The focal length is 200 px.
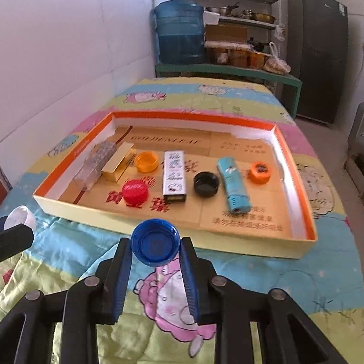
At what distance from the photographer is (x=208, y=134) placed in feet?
1.094

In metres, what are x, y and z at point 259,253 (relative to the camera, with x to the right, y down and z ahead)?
(0.073, 0.065, 0.166)

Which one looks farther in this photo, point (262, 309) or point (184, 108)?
point (184, 108)

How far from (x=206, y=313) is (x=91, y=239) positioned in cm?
15.6

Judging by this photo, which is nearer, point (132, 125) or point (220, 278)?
point (220, 278)

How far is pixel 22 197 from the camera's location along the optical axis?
0.717 feet

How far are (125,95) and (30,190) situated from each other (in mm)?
405

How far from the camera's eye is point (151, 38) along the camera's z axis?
810mm

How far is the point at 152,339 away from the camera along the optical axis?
0.114m

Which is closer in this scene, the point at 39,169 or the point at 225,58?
the point at 39,169

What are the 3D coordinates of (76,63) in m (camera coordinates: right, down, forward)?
(-0.232, -0.280, 0.349)

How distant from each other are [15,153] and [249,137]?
397 millimetres

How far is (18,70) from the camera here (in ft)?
0.668

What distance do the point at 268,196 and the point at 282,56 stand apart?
2.192 m

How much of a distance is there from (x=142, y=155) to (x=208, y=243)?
14.9cm

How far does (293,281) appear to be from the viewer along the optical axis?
14.8 centimetres

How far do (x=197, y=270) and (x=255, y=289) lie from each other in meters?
0.095

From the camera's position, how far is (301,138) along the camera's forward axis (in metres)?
0.348

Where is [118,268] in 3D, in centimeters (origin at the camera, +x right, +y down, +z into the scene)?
(-2.9, 4.1, 8.4)

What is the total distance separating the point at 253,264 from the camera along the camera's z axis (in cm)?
16.2

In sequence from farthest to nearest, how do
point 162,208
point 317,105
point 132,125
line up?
point 317,105 → point 132,125 → point 162,208

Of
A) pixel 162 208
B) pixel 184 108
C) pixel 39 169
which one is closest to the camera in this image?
pixel 162 208

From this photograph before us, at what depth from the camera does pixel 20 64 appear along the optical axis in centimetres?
20.3
